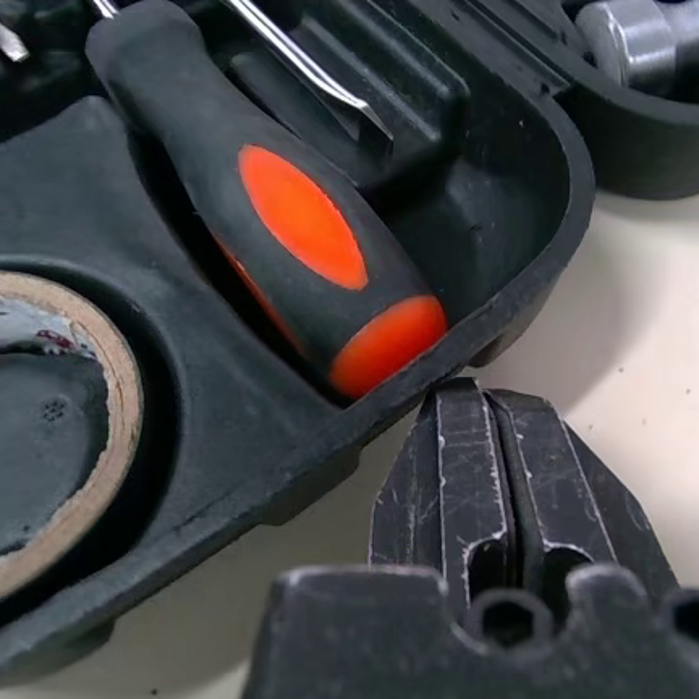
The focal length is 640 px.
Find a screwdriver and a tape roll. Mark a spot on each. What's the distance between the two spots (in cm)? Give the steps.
Screwdriver: at (306, 243), depth ≈ 10.7 cm
Tape roll: at (8, 311), depth ≈ 9.8 cm
Offset in the image plane ≈ 4.6 cm
Depth offset = 10.7 - 9.8 = 0.9 cm
Total distance = sqrt(offset in the image plane^2 + depth offset^2) = sqrt(4.6^2 + 0.9^2) = 4.7 cm
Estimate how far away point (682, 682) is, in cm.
4.5
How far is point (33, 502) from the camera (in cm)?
9.0
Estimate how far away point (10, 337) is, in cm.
10.0
